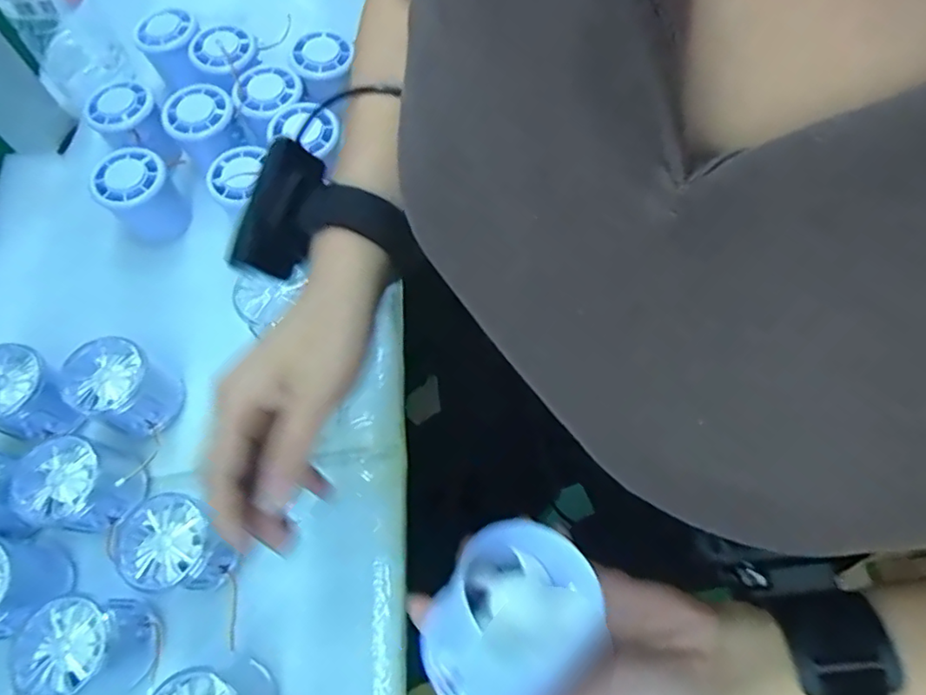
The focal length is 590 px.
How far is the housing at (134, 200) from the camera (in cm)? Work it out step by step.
Edge pixels: (106, 157), (183, 233)
Physical size ≈ 8.7 cm
Apparent size = √((183 − 106)² + (233 − 157)²) = 108 px
Distance from the camera = focal length × physical size ÷ apparent size = 590 × 8.7 ÷ 108 = 47.5 cm
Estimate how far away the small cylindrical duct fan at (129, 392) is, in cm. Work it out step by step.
Edge pixels: (67, 358), (178, 414)
Physical size ≈ 8.7 cm
Apparent size = √((178 − 67)² + (414 − 358)²) = 124 px
Distance from the camera = focal length × physical size ÷ apparent size = 590 × 8.7 ÷ 124 = 41.4 cm
